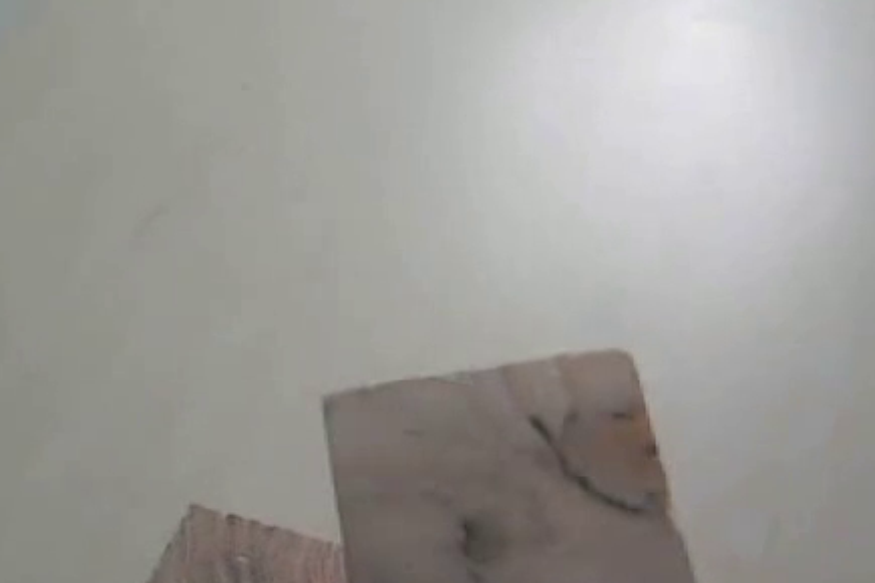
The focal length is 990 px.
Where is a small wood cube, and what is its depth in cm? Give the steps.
Position in the image: (519, 571)
Edges: (346, 566), (668, 507)
Size in pixels = sqrt((668 - 346)**2 + (566 - 507)**2) = 327 px
Physical size ~ 3.9 cm
Distance from the camera = focal length * physical size / size in pixels = 990 * 3.9 / 327 = 11.8 cm
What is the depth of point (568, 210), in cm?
56.2
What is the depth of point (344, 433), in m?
0.12
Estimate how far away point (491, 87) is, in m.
0.61
